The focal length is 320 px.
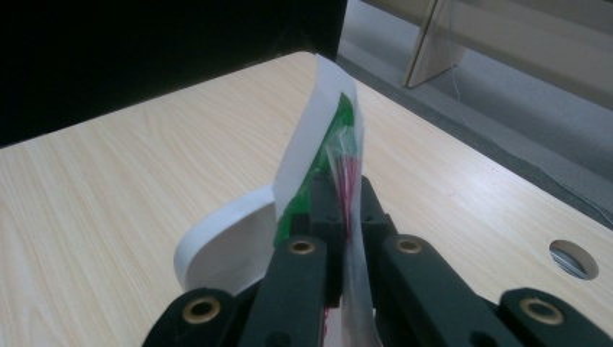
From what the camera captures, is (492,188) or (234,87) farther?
(234,87)

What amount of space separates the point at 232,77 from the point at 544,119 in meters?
1.861

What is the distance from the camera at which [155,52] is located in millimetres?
879

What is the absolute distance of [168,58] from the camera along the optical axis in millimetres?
920

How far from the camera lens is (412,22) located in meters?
1.584

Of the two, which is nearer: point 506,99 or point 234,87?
point 234,87

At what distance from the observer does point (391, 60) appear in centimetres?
200.1

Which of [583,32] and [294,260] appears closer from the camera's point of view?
[294,260]

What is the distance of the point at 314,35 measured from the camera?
4.455 ft

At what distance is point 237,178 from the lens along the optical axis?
0.385 meters

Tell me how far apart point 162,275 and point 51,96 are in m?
0.709

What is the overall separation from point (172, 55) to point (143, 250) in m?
0.784

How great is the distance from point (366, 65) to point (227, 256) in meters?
1.946

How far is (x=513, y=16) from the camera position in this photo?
1282mm

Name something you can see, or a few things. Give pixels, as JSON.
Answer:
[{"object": "white-and-green card", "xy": [318, 138]}]

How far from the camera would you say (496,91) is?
186.0cm

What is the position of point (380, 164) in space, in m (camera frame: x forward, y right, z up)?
(0.425, 0.101, 0.012)

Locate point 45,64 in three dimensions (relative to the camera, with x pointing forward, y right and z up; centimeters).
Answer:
(70.4, -58.7, 24.6)
